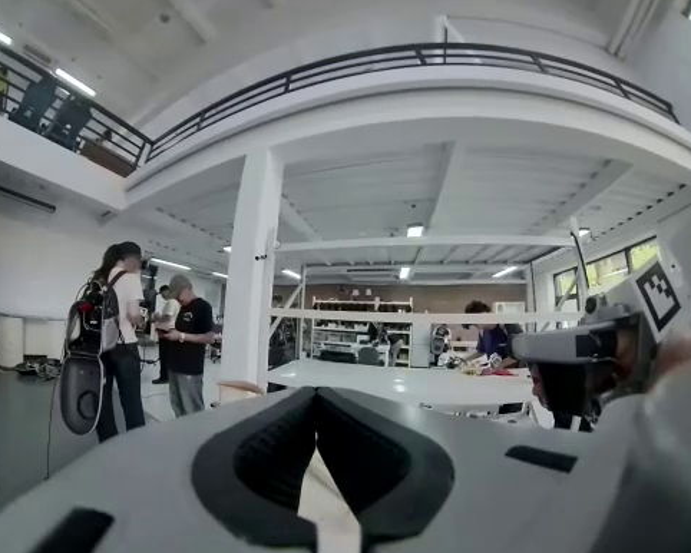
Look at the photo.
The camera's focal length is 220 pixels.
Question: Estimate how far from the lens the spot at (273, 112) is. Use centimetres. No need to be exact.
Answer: about 140 centimetres

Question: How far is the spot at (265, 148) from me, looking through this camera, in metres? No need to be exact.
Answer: about 1.44 metres

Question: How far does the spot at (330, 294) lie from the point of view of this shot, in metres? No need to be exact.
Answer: about 5.37 metres

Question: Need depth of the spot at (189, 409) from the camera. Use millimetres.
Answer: about 1373 millimetres

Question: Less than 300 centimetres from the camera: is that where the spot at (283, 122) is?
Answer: yes

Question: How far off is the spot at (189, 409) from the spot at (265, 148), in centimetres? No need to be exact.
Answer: about 227 centimetres

